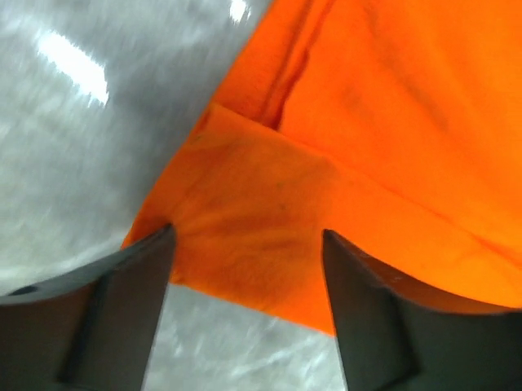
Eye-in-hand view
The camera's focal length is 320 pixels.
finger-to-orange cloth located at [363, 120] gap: 7 cm
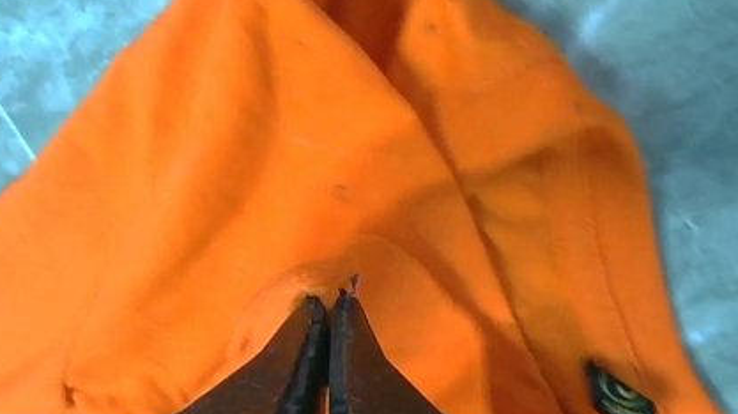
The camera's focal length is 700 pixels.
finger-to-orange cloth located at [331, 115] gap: 5 cm
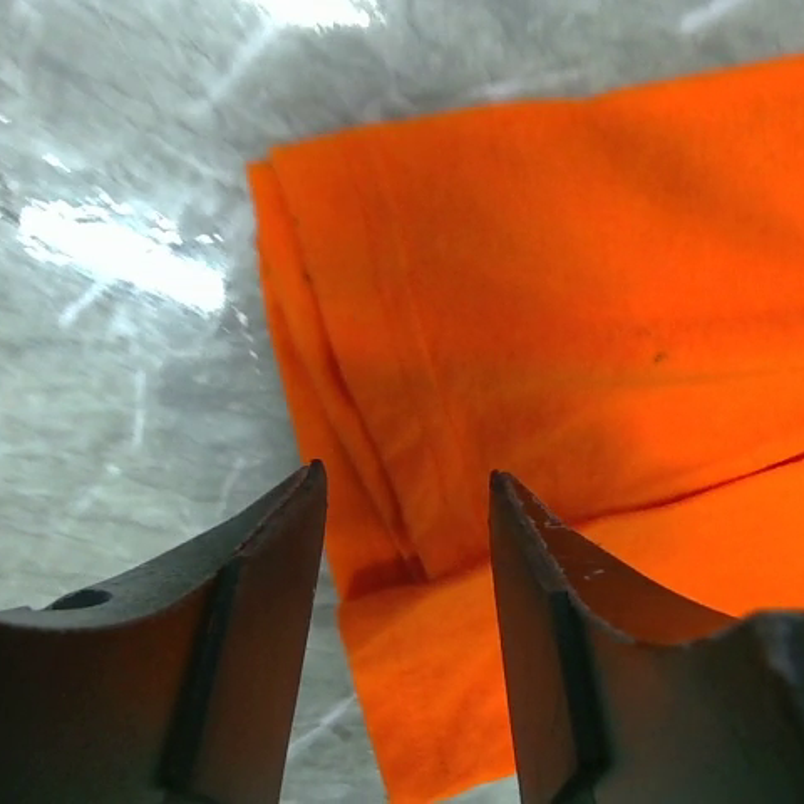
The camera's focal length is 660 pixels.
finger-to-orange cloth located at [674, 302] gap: 8 cm
